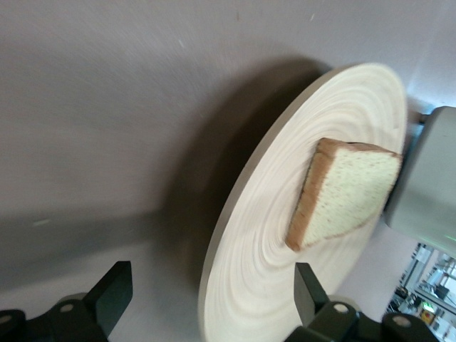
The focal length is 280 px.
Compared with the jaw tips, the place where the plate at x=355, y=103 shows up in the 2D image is higher.
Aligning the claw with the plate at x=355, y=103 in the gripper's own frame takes 12.1 cm right and 11.7 cm up.
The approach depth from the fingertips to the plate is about 9.1 cm.
